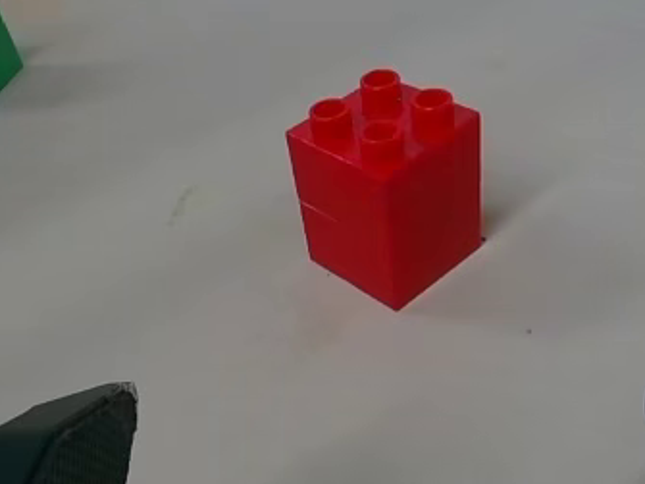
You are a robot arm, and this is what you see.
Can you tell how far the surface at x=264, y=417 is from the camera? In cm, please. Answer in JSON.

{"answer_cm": 14.3}

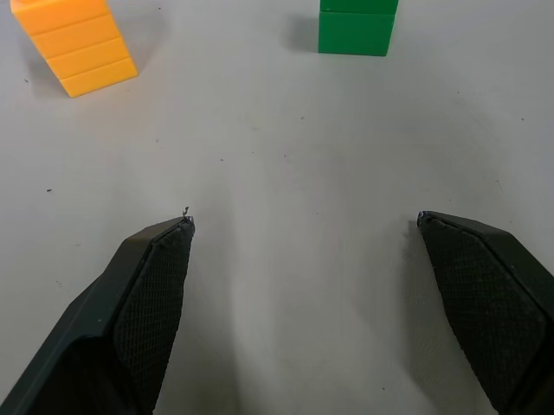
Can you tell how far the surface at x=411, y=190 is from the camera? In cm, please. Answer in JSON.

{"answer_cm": 11.1}

